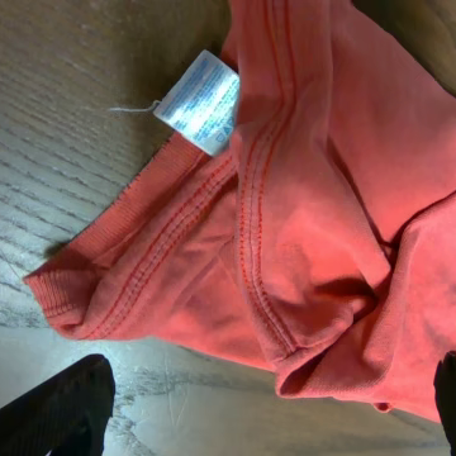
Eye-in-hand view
Straight-line range from the fingertips to the white care label: 4.2 inches.
Only counting the approach direction, the red fabric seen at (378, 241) is forward of the fingertip plane by 3.7 inches.
To grasp the red fabric, the jaws have to slide right.
